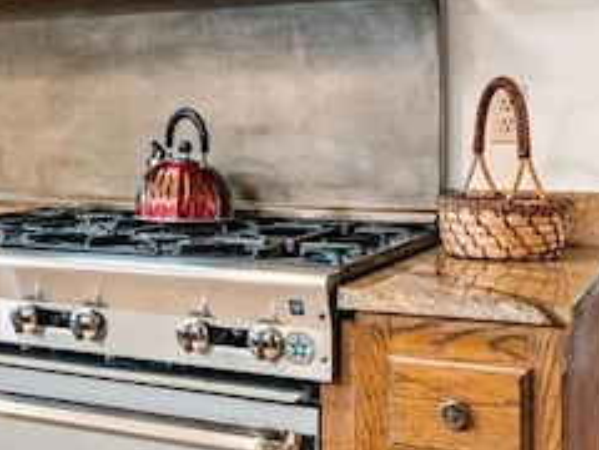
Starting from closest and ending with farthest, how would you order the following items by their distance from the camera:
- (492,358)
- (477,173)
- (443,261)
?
(492,358) → (443,261) → (477,173)

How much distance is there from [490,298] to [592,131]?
74 cm

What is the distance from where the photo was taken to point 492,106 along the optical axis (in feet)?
6.90

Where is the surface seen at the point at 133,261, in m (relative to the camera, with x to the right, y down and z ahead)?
(-0.26, 0.06, 1.60)

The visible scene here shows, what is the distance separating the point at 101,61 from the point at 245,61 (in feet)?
1.19

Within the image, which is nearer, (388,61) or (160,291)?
(160,291)

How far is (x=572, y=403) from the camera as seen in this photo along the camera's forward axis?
149cm

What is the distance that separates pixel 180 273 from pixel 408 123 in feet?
2.54

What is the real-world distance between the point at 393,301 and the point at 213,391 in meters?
0.32

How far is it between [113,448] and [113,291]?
10.4 inches

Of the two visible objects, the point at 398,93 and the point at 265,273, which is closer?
the point at 265,273

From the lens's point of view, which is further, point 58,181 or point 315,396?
point 58,181

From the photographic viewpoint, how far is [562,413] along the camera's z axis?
1424 mm

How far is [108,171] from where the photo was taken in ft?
7.85

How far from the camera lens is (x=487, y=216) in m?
1.79

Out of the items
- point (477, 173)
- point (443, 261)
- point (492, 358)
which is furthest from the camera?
point (477, 173)

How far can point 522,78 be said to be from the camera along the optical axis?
2072 millimetres

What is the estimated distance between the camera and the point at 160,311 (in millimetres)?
1573

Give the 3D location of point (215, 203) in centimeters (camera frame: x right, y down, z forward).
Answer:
(-17, -4, 208)

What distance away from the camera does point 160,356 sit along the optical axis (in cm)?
158

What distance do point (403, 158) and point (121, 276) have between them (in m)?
0.78

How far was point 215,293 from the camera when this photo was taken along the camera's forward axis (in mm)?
1534

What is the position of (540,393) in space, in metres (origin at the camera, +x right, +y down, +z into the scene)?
(0.31, 0.22, 1.42)
